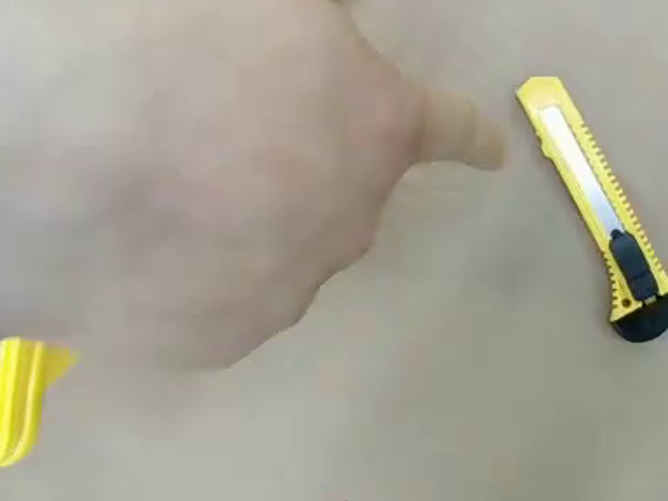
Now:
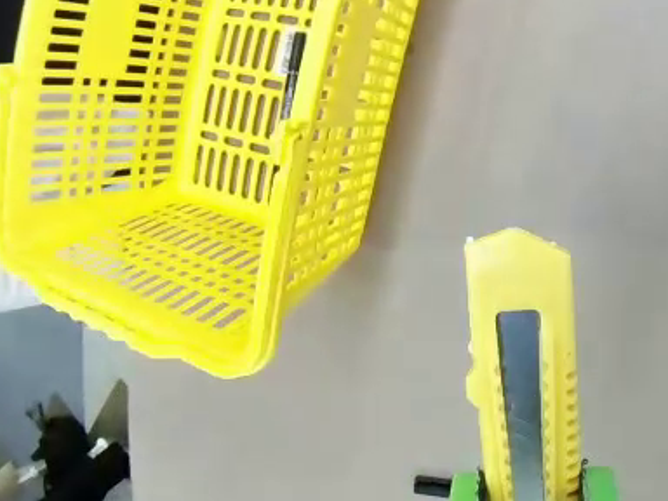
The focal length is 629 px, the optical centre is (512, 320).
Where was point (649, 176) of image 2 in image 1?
[611, 226]
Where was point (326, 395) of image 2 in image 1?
[133, 448]
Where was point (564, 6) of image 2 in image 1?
out of view
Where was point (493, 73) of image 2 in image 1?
[421, 46]
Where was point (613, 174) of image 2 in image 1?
[562, 215]
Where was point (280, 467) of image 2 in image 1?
out of view
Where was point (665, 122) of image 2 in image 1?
[645, 157]
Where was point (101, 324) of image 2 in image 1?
out of view
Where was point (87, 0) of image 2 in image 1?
out of view
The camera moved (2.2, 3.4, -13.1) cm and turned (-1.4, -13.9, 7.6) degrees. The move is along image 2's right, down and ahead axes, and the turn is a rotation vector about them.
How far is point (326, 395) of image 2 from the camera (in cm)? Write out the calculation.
In image 1: (133, 448)
Lens distortion: too large to triangulate
Depth by eye ≈ 52.9 cm
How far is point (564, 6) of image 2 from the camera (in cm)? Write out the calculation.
In image 1: out of view, so can't triangulate
Depth by eye ≈ 40.4 cm
